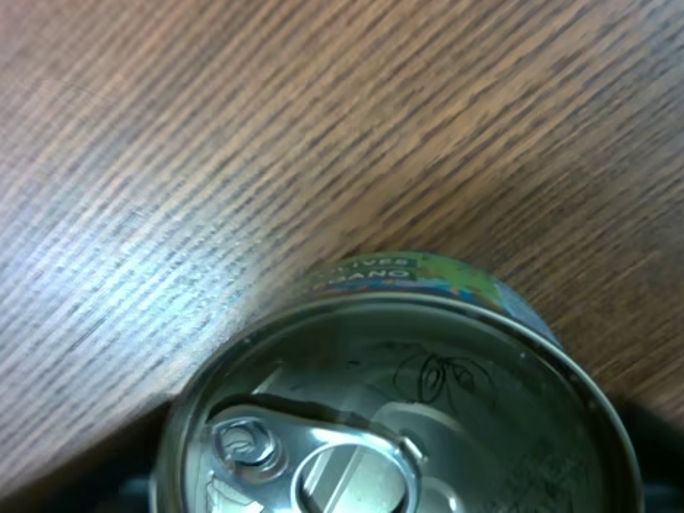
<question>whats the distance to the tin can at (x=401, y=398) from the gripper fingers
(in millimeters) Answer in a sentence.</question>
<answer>Measured at the fingertips, my distance to the tin can at (x=401, y=398) is 25 millimeters.</answer>
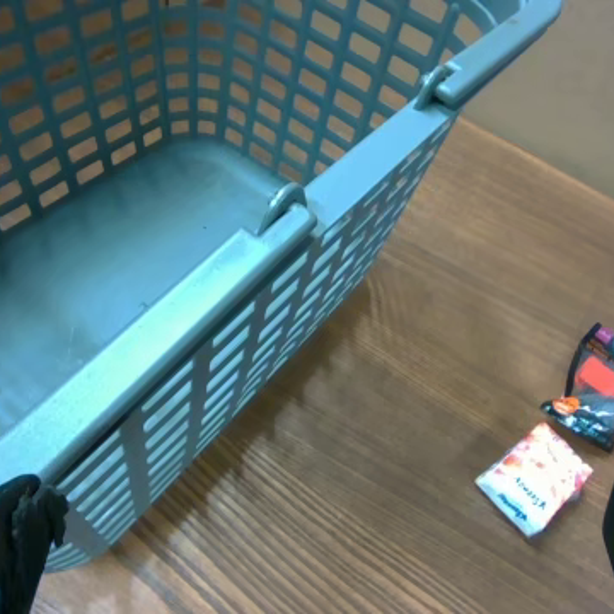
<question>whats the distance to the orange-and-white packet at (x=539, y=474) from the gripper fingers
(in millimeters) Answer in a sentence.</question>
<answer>Measured at the fingertips, my distance to the orange-and-white packet at (x=539, y=474) is 356 millimeters.</answer>
